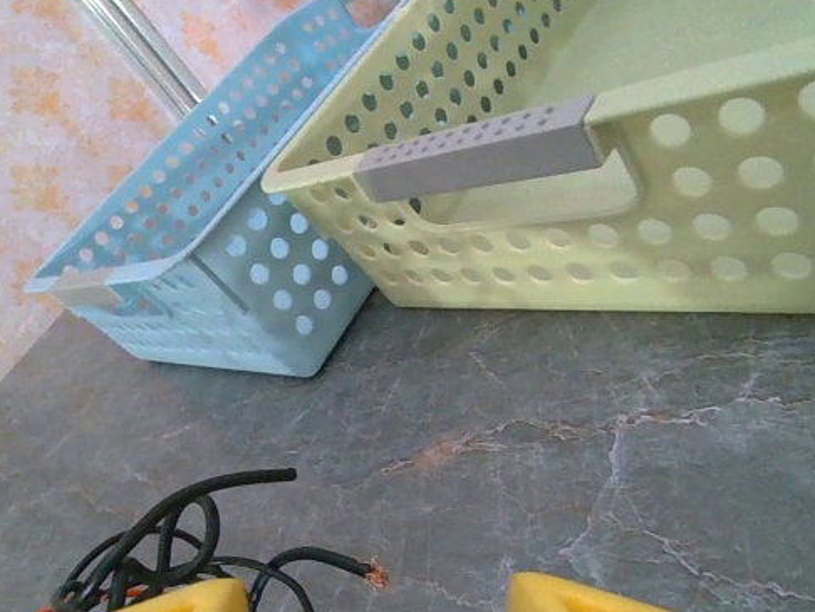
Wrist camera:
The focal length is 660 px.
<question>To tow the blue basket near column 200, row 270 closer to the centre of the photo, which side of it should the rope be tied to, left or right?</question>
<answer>right</answer>
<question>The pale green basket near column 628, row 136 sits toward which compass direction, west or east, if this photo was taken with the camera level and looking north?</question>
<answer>east</answer>
